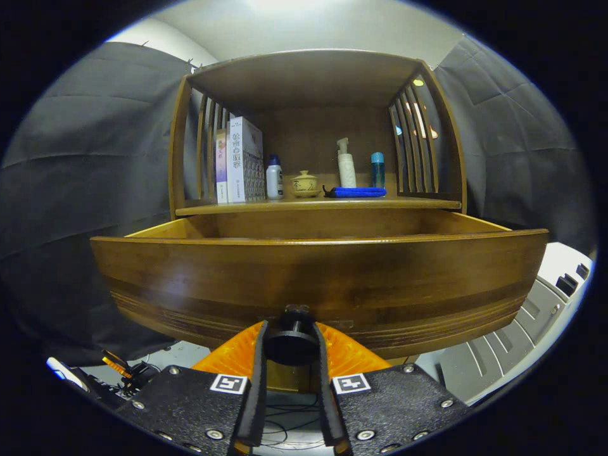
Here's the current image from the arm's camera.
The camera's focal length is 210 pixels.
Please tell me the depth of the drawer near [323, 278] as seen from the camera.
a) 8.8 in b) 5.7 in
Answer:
b
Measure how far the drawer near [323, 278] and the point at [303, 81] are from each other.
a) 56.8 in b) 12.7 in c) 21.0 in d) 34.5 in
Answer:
c
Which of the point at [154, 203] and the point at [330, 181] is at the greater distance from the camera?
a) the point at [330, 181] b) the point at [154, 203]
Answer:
b
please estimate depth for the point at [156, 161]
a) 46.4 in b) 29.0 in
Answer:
b
